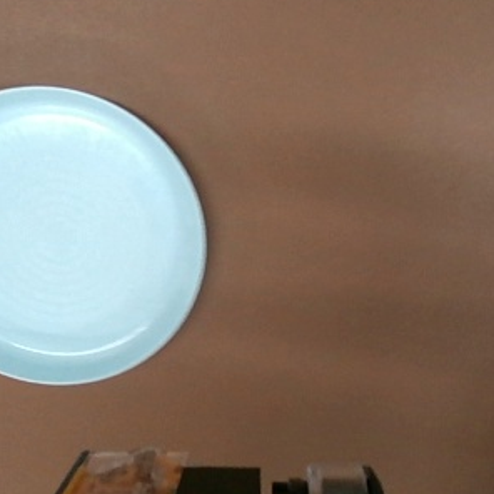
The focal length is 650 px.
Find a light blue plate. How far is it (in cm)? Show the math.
Location: (50, 221)
Edges: (49, 87), (49, 383)
Size in pixels = 383 - 87 = 296 px
True size ~ 18.6 cm
Depth = focal length * true size / size in pixels = 650 * 18.6 / 296 = 40.8 cm
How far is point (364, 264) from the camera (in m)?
0.44
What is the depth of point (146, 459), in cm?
14.2
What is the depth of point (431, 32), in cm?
39.6
